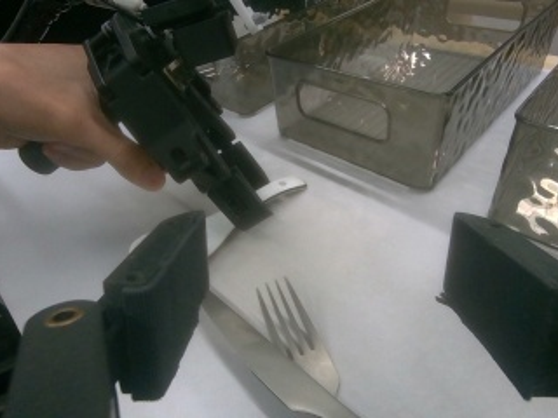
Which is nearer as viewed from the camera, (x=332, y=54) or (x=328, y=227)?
(x=328, y=227)

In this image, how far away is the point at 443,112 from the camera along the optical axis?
8.91 inches

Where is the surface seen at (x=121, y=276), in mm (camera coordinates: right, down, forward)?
(-28, 12, 69)

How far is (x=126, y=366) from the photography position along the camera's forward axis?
0.223 feet

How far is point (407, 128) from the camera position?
0.245 metres

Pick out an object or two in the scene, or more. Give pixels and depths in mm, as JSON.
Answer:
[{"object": "fork", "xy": [293, 328], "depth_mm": 204}]

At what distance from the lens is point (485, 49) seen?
1.375ft

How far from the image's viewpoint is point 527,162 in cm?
19.9

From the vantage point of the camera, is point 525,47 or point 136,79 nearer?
point 136,79

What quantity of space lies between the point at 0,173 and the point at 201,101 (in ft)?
0.790

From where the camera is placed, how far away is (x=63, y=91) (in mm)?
206

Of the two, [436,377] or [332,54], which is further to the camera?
[332,54]

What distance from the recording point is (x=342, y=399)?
0.573 feet

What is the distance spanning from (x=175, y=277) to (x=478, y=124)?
28.7 cm

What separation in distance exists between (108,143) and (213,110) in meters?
0.073

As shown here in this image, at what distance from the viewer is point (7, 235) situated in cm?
29.2

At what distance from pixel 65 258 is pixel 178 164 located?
0.426 ft

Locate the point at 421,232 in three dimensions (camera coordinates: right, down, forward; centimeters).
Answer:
(9.3, 1.5, 24.4)
